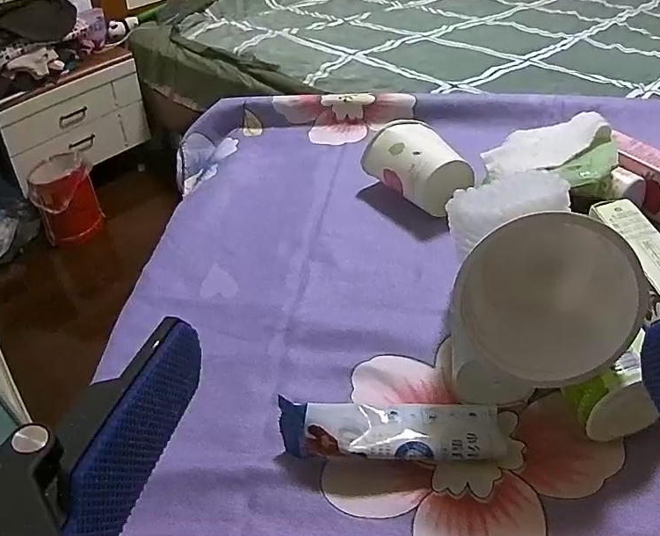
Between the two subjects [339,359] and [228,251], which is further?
[228,251]

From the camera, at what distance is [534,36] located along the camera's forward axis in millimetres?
1392

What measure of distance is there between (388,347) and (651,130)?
0.423m

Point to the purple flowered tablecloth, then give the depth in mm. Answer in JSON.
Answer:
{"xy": [260, 266], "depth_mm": 434}

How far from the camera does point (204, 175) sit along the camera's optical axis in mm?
566

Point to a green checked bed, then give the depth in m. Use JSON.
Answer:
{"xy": [462, 29], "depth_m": 1.484}

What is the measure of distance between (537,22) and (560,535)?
1678mm

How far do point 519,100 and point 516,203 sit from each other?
1.290 feet

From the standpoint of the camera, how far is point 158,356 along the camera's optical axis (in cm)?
10.2

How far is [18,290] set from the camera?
1614 mm

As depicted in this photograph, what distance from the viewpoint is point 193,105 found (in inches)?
66.63

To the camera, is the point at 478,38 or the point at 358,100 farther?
the point at 478,38

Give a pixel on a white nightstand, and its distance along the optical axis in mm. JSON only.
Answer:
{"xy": [76, 117], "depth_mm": 1781}

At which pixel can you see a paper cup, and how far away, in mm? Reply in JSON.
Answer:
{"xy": [414, 165], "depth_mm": 445}

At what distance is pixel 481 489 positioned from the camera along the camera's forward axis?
26.7cm

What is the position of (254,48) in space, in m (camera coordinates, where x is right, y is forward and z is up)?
(-0.233, 1.466, 0.622)

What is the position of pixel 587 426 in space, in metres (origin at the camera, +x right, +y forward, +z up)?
(0.132, 0.258, -0.090)

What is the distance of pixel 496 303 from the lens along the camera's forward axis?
254 millimetres

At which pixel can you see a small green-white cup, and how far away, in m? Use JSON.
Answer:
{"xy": [612, 402], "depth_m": 0.245}

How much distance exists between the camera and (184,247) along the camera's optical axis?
46.4cm

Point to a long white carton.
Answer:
[656,257]

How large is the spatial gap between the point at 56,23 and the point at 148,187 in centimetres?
72.6

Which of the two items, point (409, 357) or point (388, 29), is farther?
point (388, 29)
